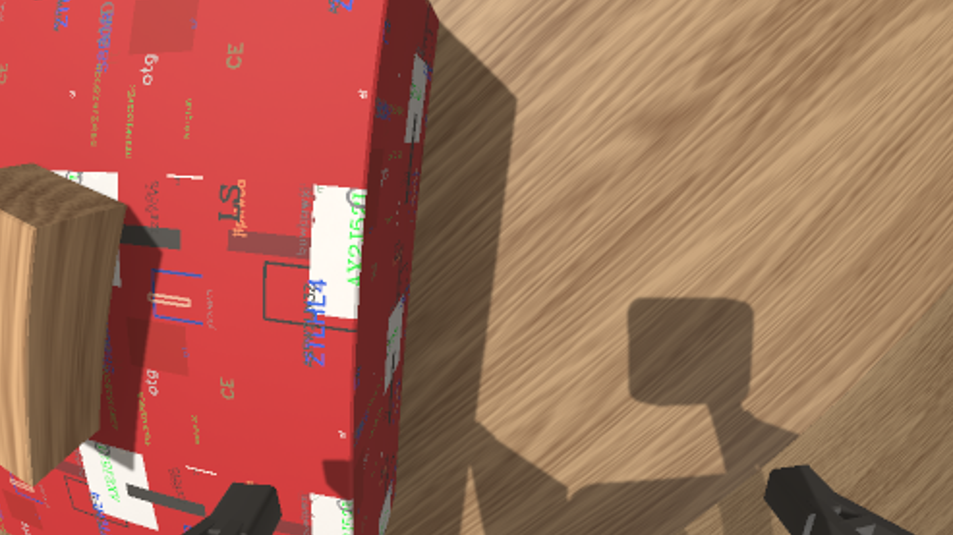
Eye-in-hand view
Question: Estimate how far the box at (215, 248) sits to the left or right of the gripper tips. (in cm) Just the number. Count right as positive.
Answer: -7.7

Question: Is the block at (24, 311) found on the right side of the jaws from the camera's view? Return a boolean.
Answer: False

Question: What distance along the pointing axis separates the jaws from the box at (215, 248)? (in cm) Just the number.
Answer: 3.2

Question: Vertically, in the gripper's view, how far is the box at (215, 248) from the jaws' center line? (in cm) Just the number. Count up as positive.
Answer: 5.0

